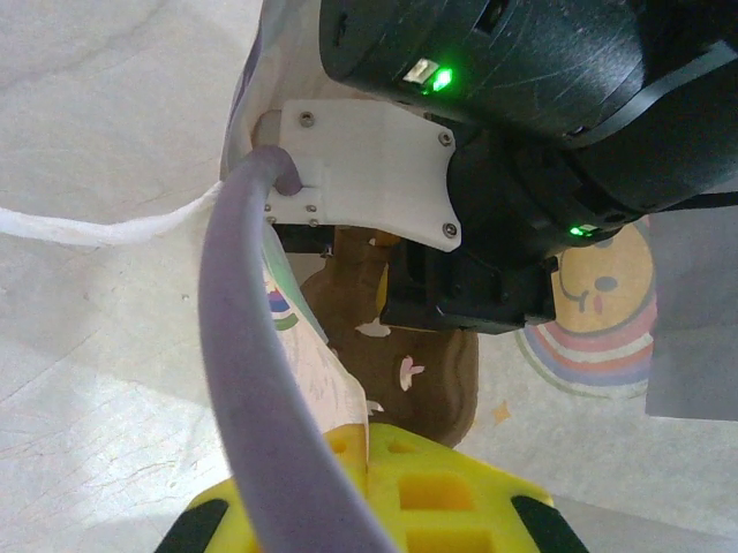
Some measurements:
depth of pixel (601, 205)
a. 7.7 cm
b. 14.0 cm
b

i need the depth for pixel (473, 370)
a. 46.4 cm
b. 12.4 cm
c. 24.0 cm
c

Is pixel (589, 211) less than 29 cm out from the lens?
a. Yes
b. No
a

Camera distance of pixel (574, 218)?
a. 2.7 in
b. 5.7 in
b

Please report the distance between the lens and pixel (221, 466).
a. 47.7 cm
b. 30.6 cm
b

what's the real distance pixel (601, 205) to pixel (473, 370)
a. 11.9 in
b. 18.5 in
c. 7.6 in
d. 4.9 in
d

